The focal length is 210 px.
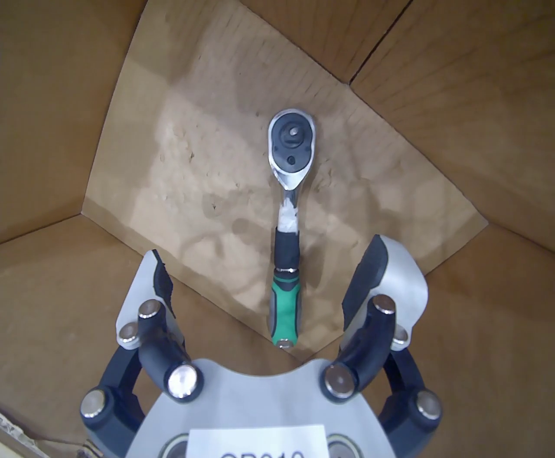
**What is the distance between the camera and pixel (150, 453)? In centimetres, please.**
5.0

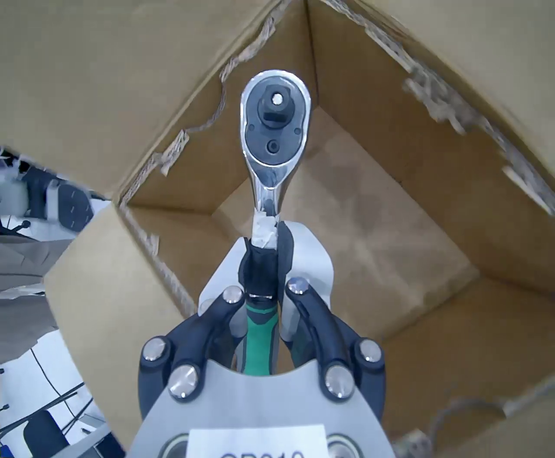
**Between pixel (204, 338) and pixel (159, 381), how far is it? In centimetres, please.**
1.7

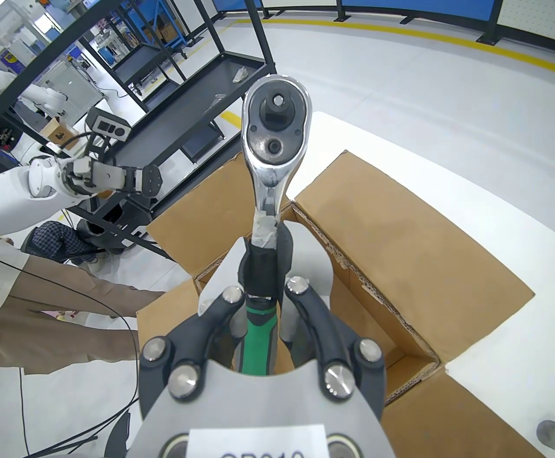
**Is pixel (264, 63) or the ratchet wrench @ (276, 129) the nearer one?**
ratchet wrench @ (276, 129)

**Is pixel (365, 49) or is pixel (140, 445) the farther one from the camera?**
pixel (365, 49)

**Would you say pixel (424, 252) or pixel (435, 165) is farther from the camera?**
pixel (435, 165)

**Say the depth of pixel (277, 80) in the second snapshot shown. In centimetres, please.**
10.2

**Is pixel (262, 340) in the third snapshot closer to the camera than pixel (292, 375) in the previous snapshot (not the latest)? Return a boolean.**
False

